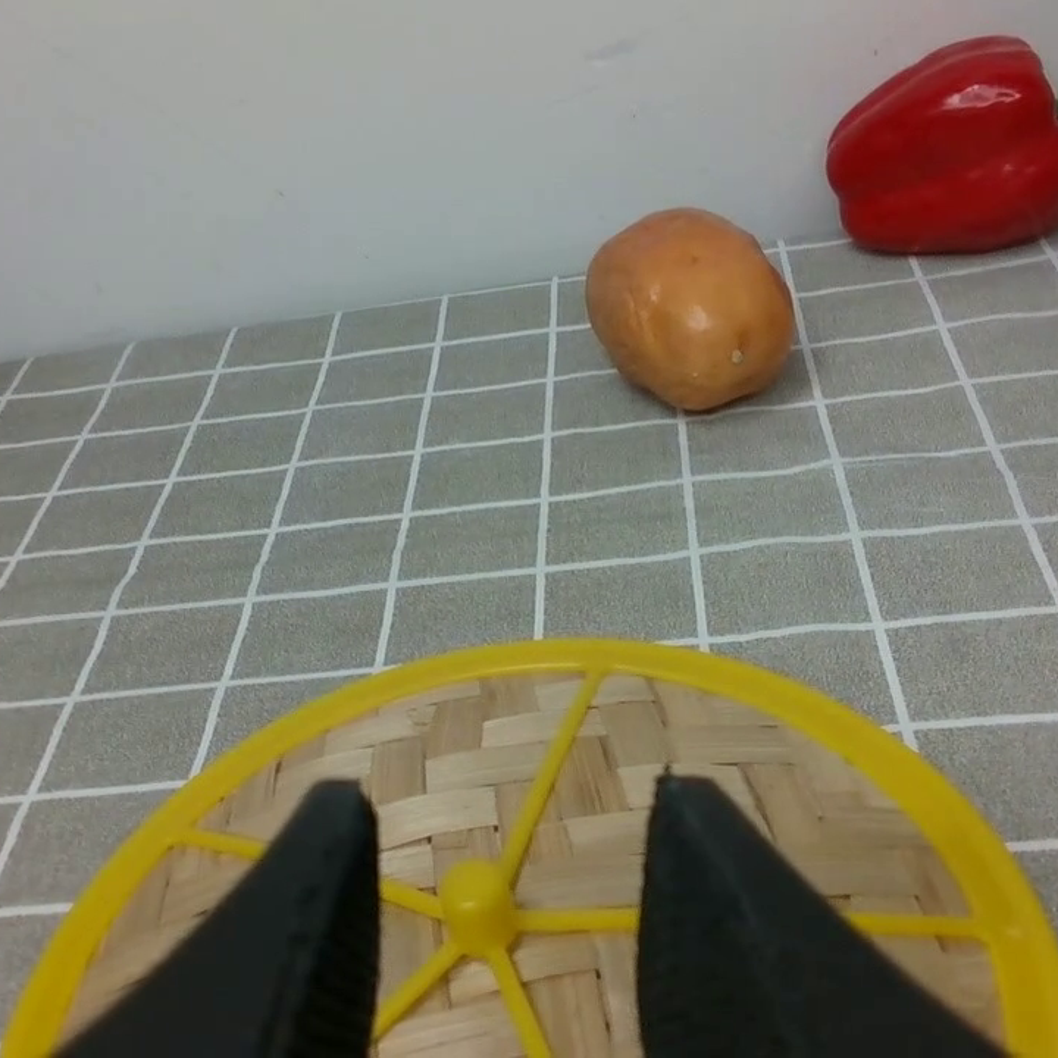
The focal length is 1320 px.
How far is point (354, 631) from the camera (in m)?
0.393
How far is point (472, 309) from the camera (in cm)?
54.9
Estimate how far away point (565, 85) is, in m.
0.517
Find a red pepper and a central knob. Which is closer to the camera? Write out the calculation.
Red pepper: at (954, 181), depth ≈ 48.3 cm
Central knob: at (478, 894), depth ≈ 26.7 cm
Comparison: 26.7 < 48.3
Closer: central knob
